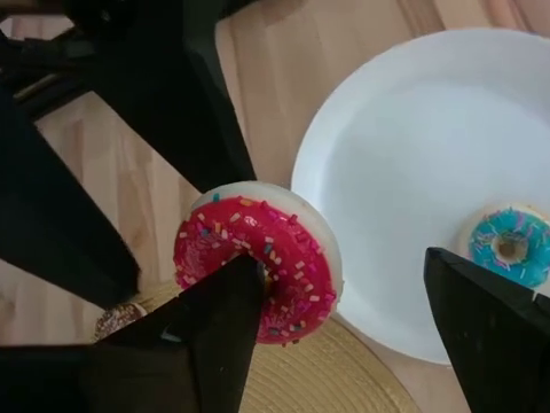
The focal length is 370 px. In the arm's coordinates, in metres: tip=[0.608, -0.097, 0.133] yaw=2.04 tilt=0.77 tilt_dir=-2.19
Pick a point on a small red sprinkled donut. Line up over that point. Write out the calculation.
Small red sprinkled donut: at (251, 218)
Going straight down, the gripper lands at: (352, 267)
Gap right in the image ~ -0.016 m
Gap up in the image ~ 0.009 m
Image right, in the arm's axes = (cos(yaw), sin(yaw)) = (cos(2.04), sin(2.04)) = (-0.452, 0.892)
Image up, in the arm's axes = (-sin(yaw), cos(yaw)) = (-0.892, -0.452)
Move = gap right * image right + gap up * image up = -0.016 * (-0.452, 0.892) + 0.009 * (-0.892, -0.452) = (-0.001, -0.018) m
New position = tip + move = (0.608, -0.097) + (-0.001, -0.018) = (0.607, -0.115) m
Distance to move = sqrt((-0.001)**2 + (-0.018)**2) = 0.018 m
Lined up before the move (within 0.02 m)? 0.018 < 0.02, so yes
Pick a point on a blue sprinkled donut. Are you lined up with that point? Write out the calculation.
Blue sprinkled donut: at (510, 240)
Going straight down, the gripper lands at: (352, 267)
Gap right in the image ~ 0.049 m
Gap up in the image ~ 0.027 m
Image right, in the arm's axes = (cos(yaw), sin(yaw)) = (cos(2.04), sin(2.04)) = (-0.452, 0.892)
Image up, in the arm's axes = (-sin(yaw), cos(yaw)) = (-0.892, -0.452)
Move = gap right * image right + gap up * image up = 0.049 * (-0.452, 0.892) + 0.027 * (-0.892, -0.452) = (-0.046, 0.032) m
New position = tip + move = (0.608, -0.097) + (-0.046, 0.032) = (0.562, -0.065) m
Distance to move = sqrt((-0.046)**2 + 0.032**2) = 0.056 m
Lined up (within 0.02 m)? 0.056 >= 0.02, so no
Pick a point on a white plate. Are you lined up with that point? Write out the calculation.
White plate: at (480, 119)
Going straight down, the gripper lands at: (352, 267)
Gap right in the image ~ 0.044 m
Gap up in the image ~ 0.106 m
Image right, in the arm's axes = (cos(yaw), sin(yaw)) = (cos(2.04), sin(2.04)) = (-0.452, 0.892)
Image up, in the arm's axes = (-sin(yaw), cos(yaw)) = (-0.892, -0.452)
Move = gap right * image right + gap up * image up = 0.044 * (-0.452, 0.892) + 0.106 * (-0.892, -0.452) = (-0.114, -0.009) m
New position = tip + move = (0.608, -0.097) + (-0.114, -0.009) = (0.494, -0.106) m
Distance to move = sqrt((-0.114)**2 + (-0.009)**2) = 0.114 m
Lined up (within 0.02 m)? 0.114 >= 0.02, so no
